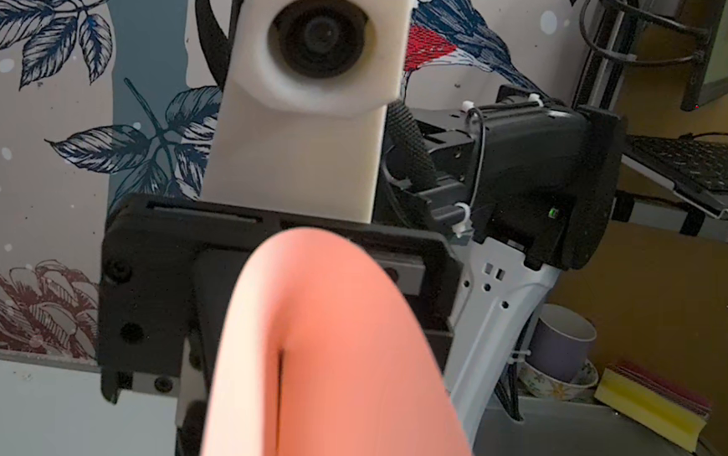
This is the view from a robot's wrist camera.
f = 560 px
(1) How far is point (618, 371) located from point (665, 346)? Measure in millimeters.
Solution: About 140 millimeters apart.
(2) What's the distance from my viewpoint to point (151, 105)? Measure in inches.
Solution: Roughly 26.2 inches from the viewpoint.
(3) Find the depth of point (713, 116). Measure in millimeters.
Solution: Its depth is about 896 millimeters.
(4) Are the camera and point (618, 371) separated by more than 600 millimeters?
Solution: yes
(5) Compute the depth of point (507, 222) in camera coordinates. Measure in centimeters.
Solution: About 48.0 centimeters from the camera.
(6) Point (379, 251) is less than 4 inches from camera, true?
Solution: no
